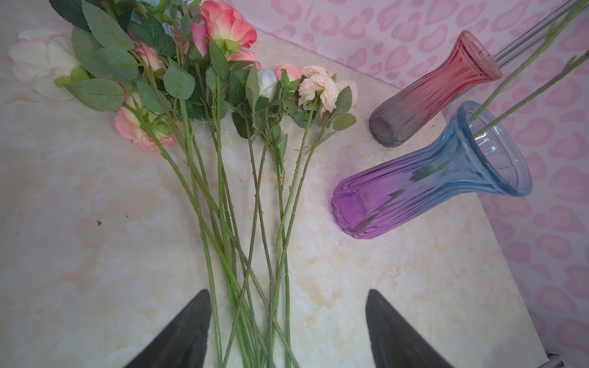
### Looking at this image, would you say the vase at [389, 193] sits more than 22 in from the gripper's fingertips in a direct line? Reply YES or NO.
NO

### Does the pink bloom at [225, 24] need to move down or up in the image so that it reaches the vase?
down

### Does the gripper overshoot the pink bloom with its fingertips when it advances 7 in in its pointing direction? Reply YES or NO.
NO

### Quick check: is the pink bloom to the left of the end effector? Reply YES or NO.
YES

